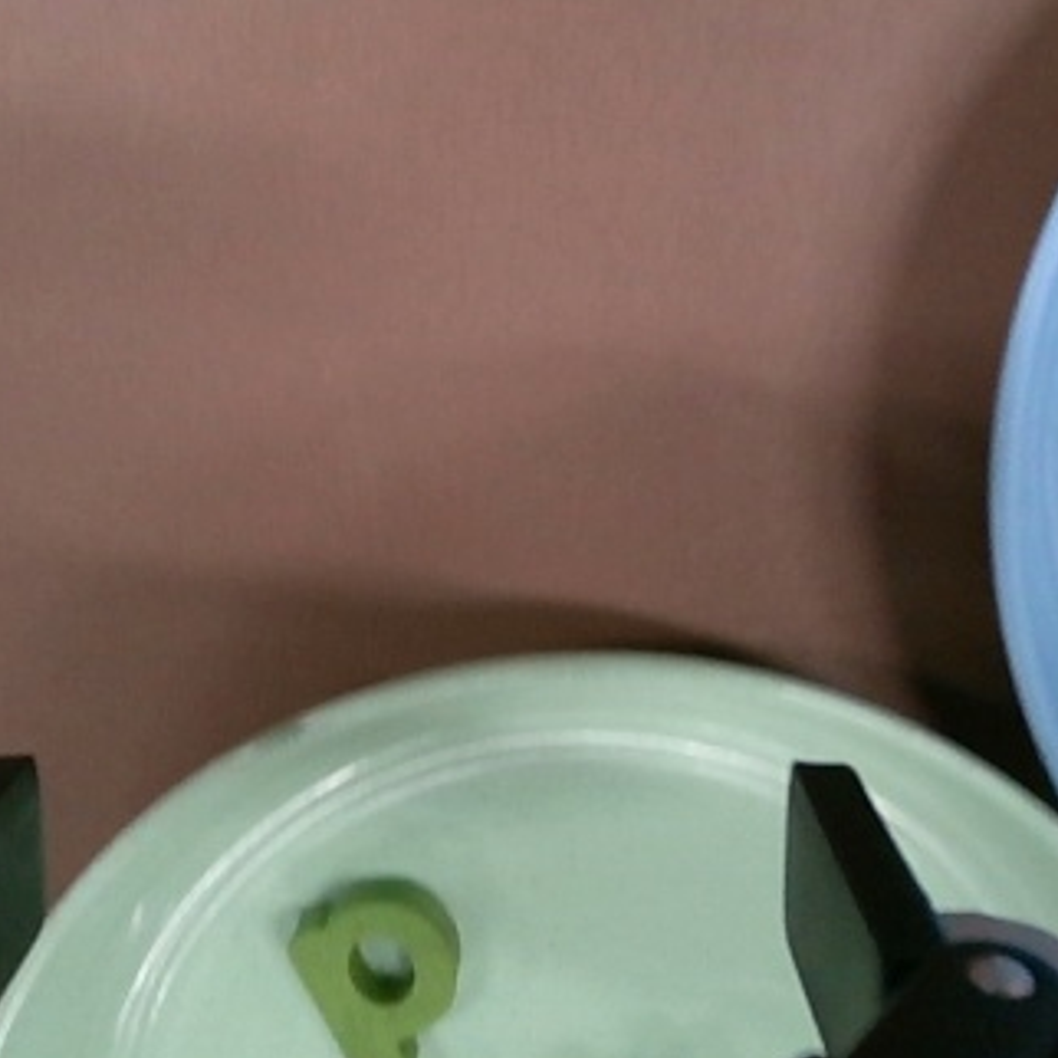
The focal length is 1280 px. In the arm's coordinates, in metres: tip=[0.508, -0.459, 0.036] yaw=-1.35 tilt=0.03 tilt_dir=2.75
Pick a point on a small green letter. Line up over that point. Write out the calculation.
Small green letter: at (376, 947)
Going straight down, the gripper lands at: (429, 739)
Offset right in the image ≈ -0.010 m
Offset up in the image ≈ -0.040 m
Image right, in the arm's axes = (cos(yaw), sin(yaw)) = (cos(-1.35), sin(-1.35)) = (0.219, -0.976)
Image up, in the arm's axes = (-sin(yaw), cos(yaw)) = (0.976, 0.219)
Move = offset right × image right + offset up × image up = -0.010 × (0.219, -0.976) + (-0.040) × (0.976, 0.219) = (-0.041, 0.001) m
New position = tip + move = (0.508, -0.459) + (-0.041, 0.001) = (0.467, -0.458) m
Distance to move = √((-0.041)² + 0.001²) = 0.041 m
Lined up before the move (within 0.02 m)? 0.041 ≥ 0.02, so no
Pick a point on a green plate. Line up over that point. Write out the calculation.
Green plate: at (583, 800)
Going straight down, the gripper lands at: (429, 739)
Offset right in the image ≈ 0.023 m
Offset up in the image ≈ -0.014 m
Image right, in the arm's axes = (cos(yaw), sin(yaw)) = (cos(-1.35), sin(-1.35)) = (0.219, -0.976)
Image up, in the arm's axes = (-sin(yaw), cos(yaw)) = (0.976, 0.219)
Move = offset right × image right + offset up × image up = 0.023 × (0.219, -0.976) + (-0.014) × (0.976, 0.219) = (-0.009, -0.026) m
New position = tip + move = (0.508, -0.459) + (-0.009, -0.026) = (0.499, -0.485) m
Distance to move = √((-0.009)² + (-0.026)²) = 0.028 m
Lined up before the move (within 0.02 m)? 0.028 ≥ 0.02, so no
